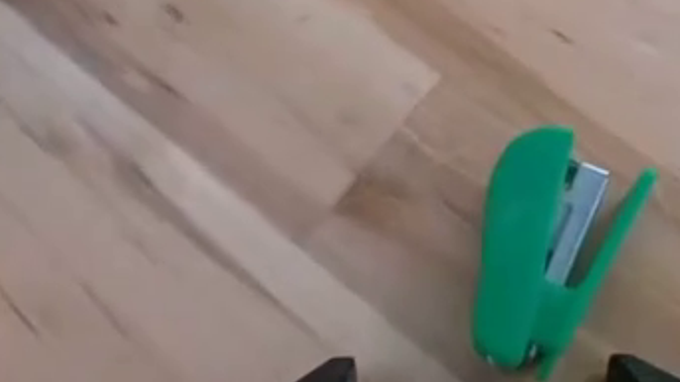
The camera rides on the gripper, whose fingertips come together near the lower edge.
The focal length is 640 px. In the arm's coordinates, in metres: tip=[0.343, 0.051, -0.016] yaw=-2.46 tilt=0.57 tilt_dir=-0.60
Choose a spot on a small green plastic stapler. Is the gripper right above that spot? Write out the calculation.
Small green plastic stapler: at (548, 189)
Spot straight below the gripper: (492, 380)
Error right in the picture ≈ 0.011 m
Error up in the picture ≈ 0.029 m
Picture right, in the arm's axes = (cos(yaw), sin(yaw)) = (cos(-2.46), sin(-2.46)) = (-0.777, -0.630)
Picture up, in the arm's axes = (-sin(yaw), cos(yaw)) = (0.630, -0.777)
Move = error right × picture right + error up × picture up = 0.011 × (-0.777, -0.630) + 0.029 × (0.630, -0.777) = (0.010, -0.029) m
New position = tip + move = (0.343, 0.051) + (0.010, -0.029) = (0.353, 0.022) m
Length of the move = √(0.010² + (-0.029)²) = 0.031 m
Lined up (within 0.02 m)? 0.031 ≥ 0.02, so no
